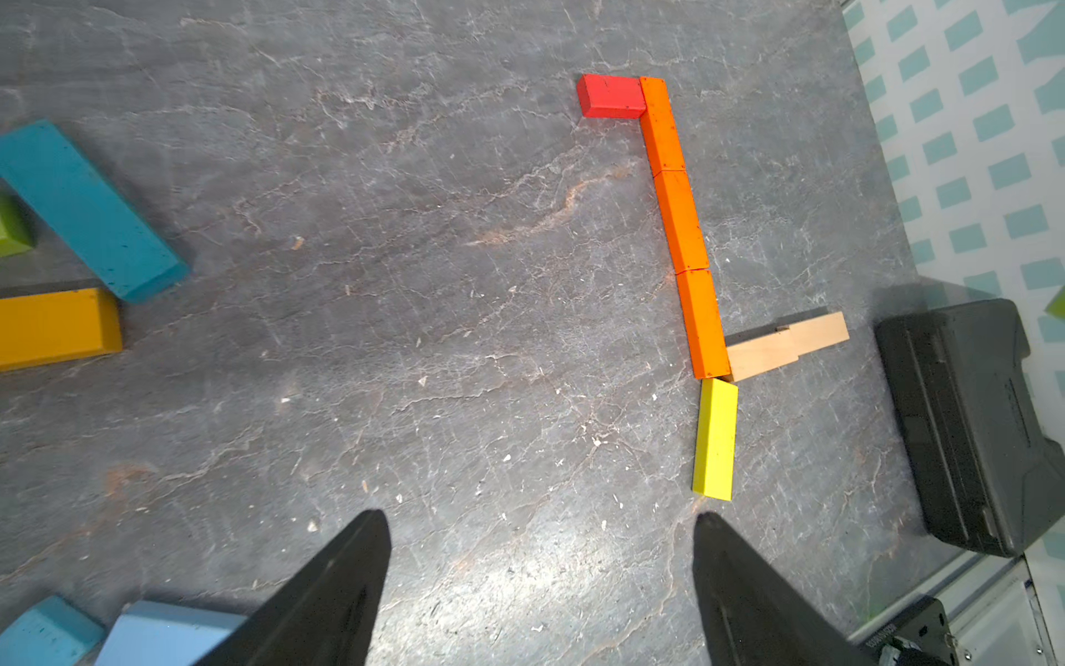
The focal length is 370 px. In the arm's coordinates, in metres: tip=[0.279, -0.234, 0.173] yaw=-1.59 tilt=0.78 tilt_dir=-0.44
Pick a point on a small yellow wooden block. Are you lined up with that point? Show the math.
Small yellow wooden block: at (715, 440)
Where the gripper would land if it went straight down: (442, 463)
Error right in the image ~ 0.218 m
Error up in the image ~ 0.009 m
Image right, in the arm's axes = (cos(yaw), sin(yaw)) = (cos(-1.59), sin(-1.59)) = (-0.019, -1.000)
Image up, in the arm's axes = (-sin(yaw), cos(yaw)) = (1.000, -0.019)
Move = error right * image right + error up * image up = 0.218 * (-0.019, -1.000) + 0.009 * (1.000, -0.019) = (0.005, -0.218) m
Target = tip + move = (0.279, -0.234) + (0.005, -0.218) = (0.284, -0.452) m
Length of the move = sqrt(0.005**2 + (-0.218)**2) = 0.218 m
Lined up (within 0.02 m)? 0.218 >= 0.02, so no
